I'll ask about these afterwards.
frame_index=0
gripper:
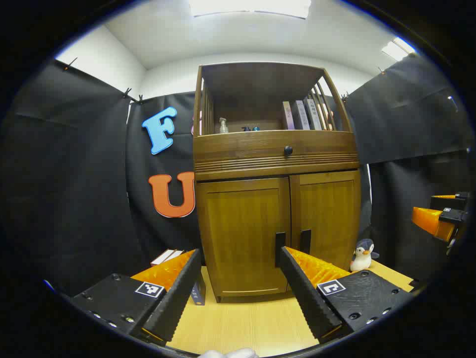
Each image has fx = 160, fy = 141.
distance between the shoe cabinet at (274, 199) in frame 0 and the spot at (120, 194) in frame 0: 0.84 m
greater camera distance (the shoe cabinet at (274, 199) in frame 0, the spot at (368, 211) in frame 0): The spot at (368, 211) in frame 0
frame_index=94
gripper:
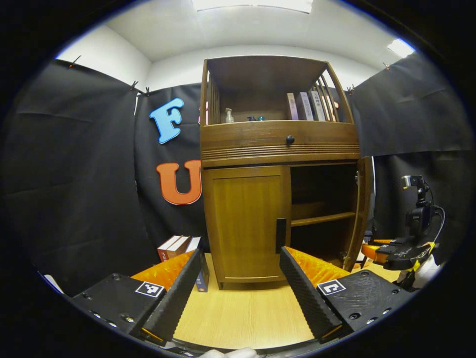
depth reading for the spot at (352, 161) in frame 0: 0.42 m
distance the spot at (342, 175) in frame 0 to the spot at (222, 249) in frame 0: 0.45 m
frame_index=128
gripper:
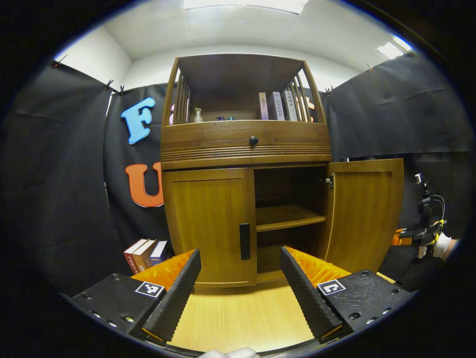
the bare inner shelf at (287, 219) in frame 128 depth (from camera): 0.51 m
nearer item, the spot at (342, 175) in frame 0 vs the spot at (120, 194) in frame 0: The spot at (342, 175) in frame 0
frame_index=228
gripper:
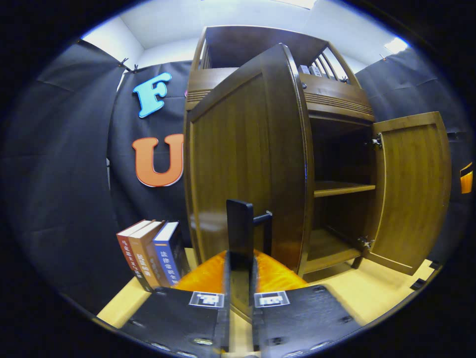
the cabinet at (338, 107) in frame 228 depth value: 0.31 m
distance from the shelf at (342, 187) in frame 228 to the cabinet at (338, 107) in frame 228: 0.24 m
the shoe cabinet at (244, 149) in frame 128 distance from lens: 0.43 m
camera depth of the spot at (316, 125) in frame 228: 0.38 m
